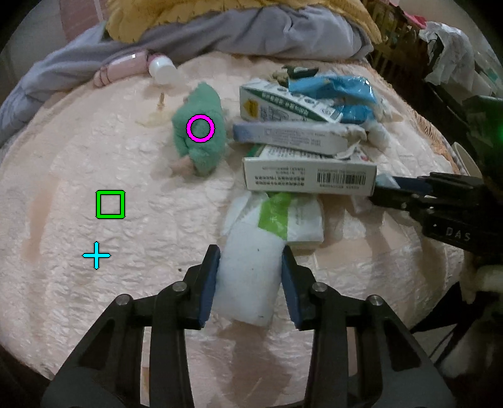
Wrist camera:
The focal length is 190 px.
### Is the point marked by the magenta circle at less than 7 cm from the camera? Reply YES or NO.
NO

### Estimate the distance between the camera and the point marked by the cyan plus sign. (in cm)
~13.3 cm

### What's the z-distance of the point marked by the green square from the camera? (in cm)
~16.3 cm

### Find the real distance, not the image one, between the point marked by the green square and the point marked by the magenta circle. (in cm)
~12.0 cm

